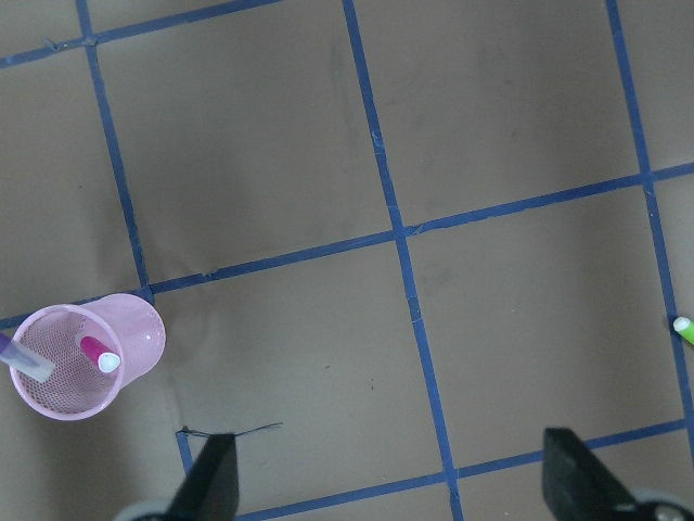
is the point at [105, 361] behind the point at [378, 245] depth-wise
Answer yes or no.
Answer:
No
What is the Euclidean distance between the point at [105, 361] and the point at [378, 245]?
Answer:
0.250 m
Report the depth value at the point at [551, 358].
Answer:
0.484 m
How far from the camera would you say the point at [427, 475] is?
Answer:
0.491 m
Give the depth of the point at [634, 447] relative to the camera.
Answer:
0.487 m
What's the distance from my viewpoint to the point at [420, 76]?
Answer:
0.470 m
Depth to the point at [506, 266], please.
Answer:
0.479 m
